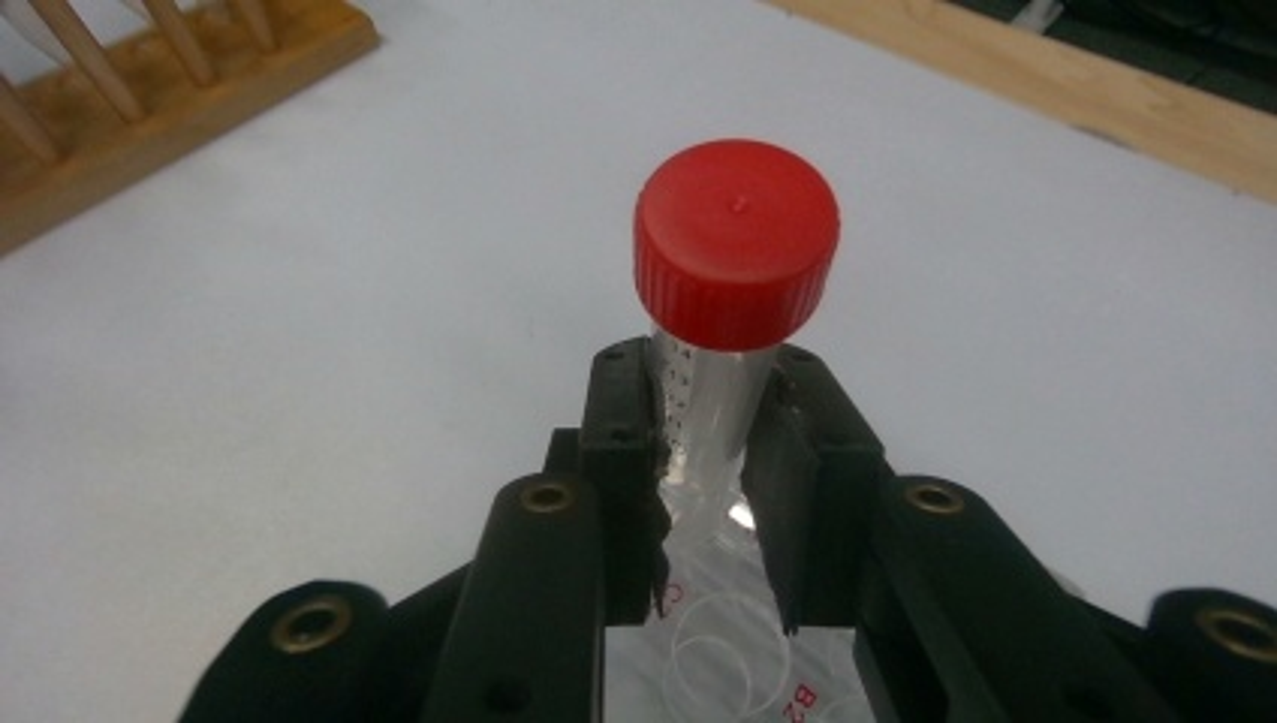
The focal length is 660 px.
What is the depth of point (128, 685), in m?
0.159
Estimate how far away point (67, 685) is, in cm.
15.9
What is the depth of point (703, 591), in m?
0.167
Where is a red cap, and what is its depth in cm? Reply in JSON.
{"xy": [736, 239], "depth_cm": 5.2}
